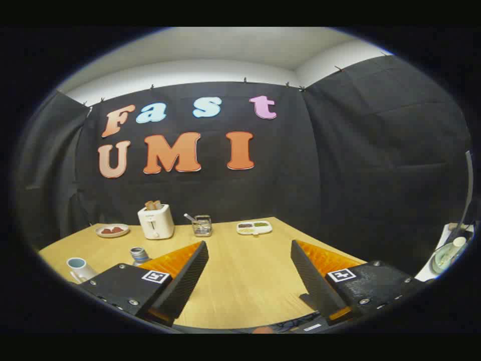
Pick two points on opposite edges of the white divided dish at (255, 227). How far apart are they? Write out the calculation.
Physical size ≈ 16.9 cm
Opposite edges: (236, 229), (272, 227)
Size in pixels = √((272 - 236)² + (229 - 227)²) = 36 px
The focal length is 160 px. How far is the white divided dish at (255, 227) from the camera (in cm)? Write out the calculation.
Depth = focal length · physical size / size in pixels = 160 · 16.9 / 36 = 75.1 cm
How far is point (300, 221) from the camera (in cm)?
98.6
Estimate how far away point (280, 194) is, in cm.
96.9
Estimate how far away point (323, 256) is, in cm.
10.5
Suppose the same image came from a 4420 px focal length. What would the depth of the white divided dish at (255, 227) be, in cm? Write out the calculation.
Depth = focal length · physical size / size in pixels = 4420 · 16.9 / 36 = 2074.9 cm
